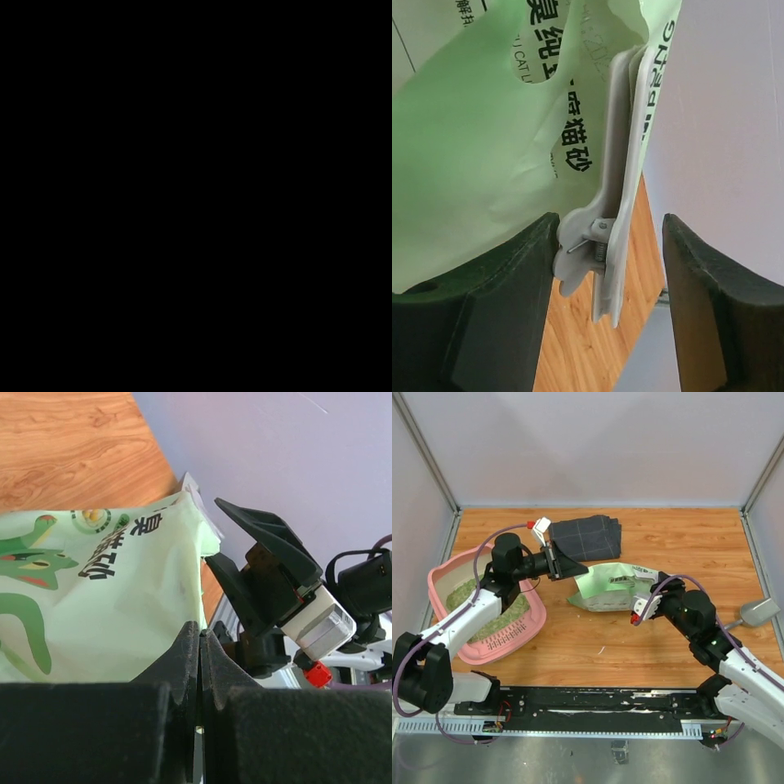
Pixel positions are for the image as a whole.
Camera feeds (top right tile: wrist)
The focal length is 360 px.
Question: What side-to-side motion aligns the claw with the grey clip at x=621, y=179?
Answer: 0.5 centimeters to the right.

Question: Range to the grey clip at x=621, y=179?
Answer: 13.4 centimeters.

